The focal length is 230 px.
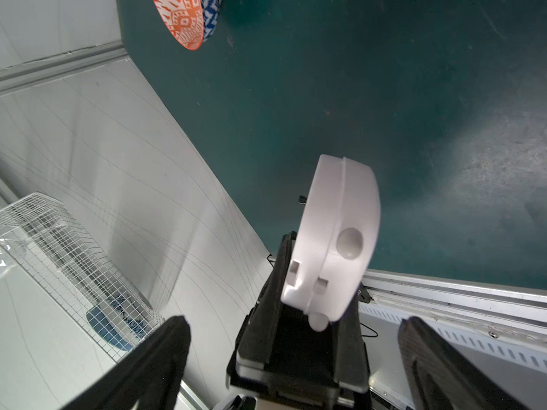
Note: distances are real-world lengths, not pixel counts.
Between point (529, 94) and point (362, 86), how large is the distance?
5.16 inches

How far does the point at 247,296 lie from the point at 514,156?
0.674 metres

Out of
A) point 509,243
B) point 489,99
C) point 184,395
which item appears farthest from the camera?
point 184,395

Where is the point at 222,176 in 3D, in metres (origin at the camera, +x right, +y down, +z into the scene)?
(-0.142, -0.075, 0.658)

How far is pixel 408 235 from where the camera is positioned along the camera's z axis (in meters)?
0.302

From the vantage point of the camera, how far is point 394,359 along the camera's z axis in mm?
508

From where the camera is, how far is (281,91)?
1.065 ft

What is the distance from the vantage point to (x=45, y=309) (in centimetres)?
53.6

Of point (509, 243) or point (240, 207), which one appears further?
point (240, 207)

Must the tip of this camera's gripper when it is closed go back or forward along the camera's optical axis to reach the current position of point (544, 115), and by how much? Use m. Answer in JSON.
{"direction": "forward", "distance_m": 0.061}

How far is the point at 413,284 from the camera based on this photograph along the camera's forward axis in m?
0.345

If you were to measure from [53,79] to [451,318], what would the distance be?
942 millimetres

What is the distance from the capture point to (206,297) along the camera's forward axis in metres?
0.670

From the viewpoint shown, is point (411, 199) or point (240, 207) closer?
point (411, 199)

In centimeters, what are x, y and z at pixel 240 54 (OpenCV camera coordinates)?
(-4.8, -21.0, 34.4)

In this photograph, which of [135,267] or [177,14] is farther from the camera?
[135,267]

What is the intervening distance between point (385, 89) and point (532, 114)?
0.372 ft

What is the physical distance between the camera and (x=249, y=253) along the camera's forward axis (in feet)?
2.407

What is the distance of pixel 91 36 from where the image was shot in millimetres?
596

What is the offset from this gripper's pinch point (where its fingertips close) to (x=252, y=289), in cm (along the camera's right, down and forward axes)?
(-7.2, 19.4, 63.1)

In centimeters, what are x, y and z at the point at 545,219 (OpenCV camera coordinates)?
(23.7, 1.2, 18.7)

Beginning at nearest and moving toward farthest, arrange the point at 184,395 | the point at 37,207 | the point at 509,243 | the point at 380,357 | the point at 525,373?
1. the point at 509,243
2. the point at 525,373
3. the point at 37,207
4. the point at 380,357
5. the point at 184,395

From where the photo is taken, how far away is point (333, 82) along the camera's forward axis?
26.0cm

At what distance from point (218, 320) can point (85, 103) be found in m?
0.641

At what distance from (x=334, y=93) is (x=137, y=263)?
1.997ft

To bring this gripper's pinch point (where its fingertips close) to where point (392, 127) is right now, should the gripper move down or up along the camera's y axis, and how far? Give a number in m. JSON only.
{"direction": "up", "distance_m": 0.127}

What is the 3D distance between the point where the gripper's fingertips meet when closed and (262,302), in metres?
0.057
